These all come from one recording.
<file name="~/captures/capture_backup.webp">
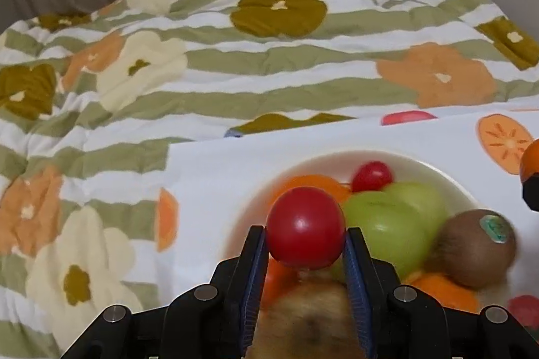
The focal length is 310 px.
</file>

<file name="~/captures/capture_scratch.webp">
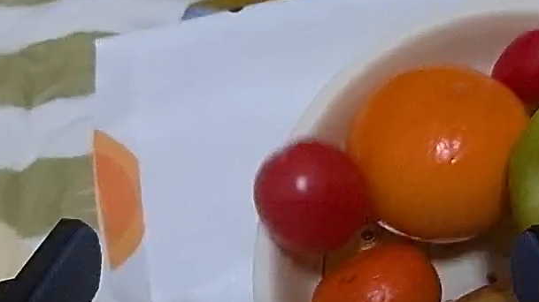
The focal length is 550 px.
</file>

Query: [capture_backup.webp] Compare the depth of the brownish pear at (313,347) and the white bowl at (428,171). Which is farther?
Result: It would be the white bowl.
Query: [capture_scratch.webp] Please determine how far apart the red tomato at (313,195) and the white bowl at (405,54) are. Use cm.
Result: roughly 7.3 centimeters
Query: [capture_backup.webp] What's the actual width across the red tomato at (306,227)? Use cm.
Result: I'd put it at 3.0 centimeters.
